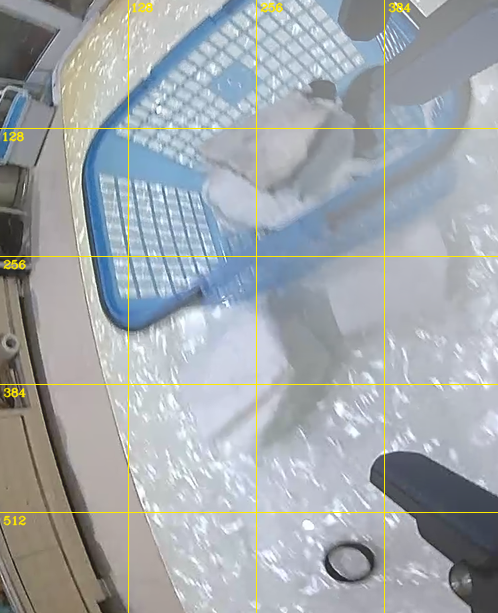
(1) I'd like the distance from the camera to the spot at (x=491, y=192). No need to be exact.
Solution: Approximately 243mm
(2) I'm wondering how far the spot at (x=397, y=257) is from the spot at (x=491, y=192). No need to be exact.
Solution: Approximately 86mm
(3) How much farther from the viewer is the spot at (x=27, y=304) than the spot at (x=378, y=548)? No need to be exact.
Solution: Approximately 1334mm
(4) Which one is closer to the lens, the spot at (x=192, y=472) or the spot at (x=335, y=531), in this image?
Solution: The spot at (x=335, y=531)
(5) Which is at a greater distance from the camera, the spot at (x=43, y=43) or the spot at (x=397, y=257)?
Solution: The spot at (x=43, y=43)
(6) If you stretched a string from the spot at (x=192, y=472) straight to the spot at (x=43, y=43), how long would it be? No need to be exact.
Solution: Approximately 2185mm
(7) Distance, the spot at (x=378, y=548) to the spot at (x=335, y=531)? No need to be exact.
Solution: Approximately 41mm
